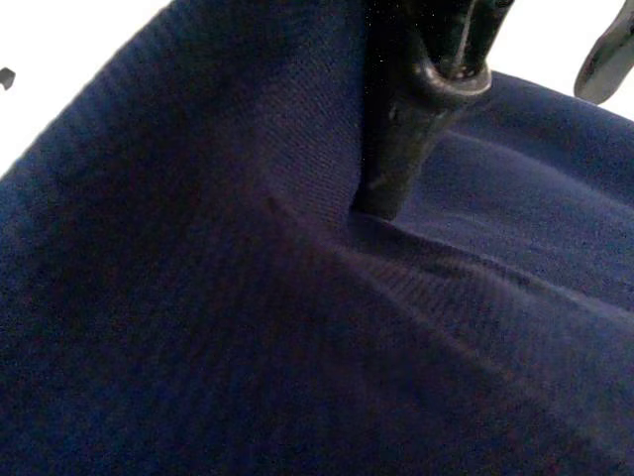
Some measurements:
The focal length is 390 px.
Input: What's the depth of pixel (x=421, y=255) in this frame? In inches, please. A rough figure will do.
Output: 3
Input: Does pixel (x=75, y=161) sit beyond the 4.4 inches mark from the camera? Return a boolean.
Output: False
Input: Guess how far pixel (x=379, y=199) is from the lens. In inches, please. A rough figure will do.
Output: 3
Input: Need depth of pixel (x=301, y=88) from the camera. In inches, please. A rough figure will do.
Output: 2
